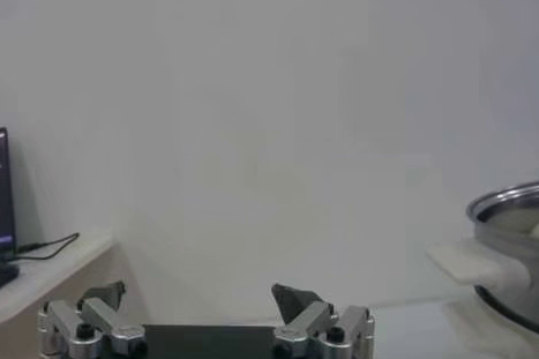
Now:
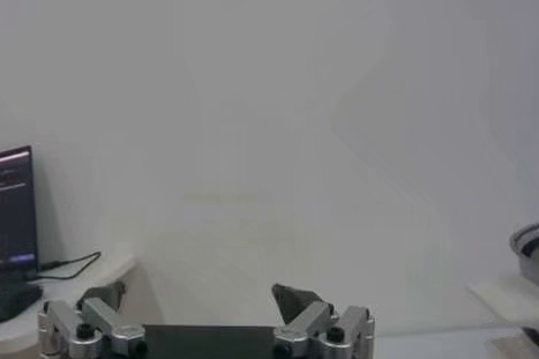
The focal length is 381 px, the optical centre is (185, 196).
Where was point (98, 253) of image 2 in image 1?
[76, 234]
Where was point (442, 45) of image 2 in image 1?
[412, 23]
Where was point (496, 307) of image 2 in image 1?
[449, 268]
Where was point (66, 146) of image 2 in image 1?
[42, 127]
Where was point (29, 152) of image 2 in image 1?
[4, 134]
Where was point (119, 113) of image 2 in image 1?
[95, 93]
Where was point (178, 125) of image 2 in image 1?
[154, 105]
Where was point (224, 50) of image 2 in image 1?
[199, 28]
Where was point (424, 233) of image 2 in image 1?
[394, 209]
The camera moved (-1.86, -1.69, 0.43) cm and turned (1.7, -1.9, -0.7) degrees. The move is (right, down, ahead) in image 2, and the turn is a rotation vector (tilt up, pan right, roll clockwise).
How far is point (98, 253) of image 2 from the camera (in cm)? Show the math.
In image 1: (76, 234)
Lens distortion: small
With the camera's turn undone = (76, 234) rotated by (-1.7, 1.9, 0.7) degrees = (89, 244)
Disparity in x = 89 - 98 = -9 px, too small to triangulate
Depth: about 77.2 cm
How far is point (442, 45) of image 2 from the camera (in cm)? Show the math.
In image 1: (412, 23)
Lens distortion: small
With the camera's turn undone = (412, 23) rotated by (-1.7, 1.9, 0.7) degrees = (428, 36)
Disparity in x = 428 - 442 = -14 px
Pixels from centre = 428 - 185 = 243 px
Depth = (focal length * move right - pixels from centre * move ahead) / disparity = (381 * (-1.86) - 243 * 0.43) / (-14) = (-708.66 - 104.49) / (-14) = -813.15 / (-14) = 58.1 cm
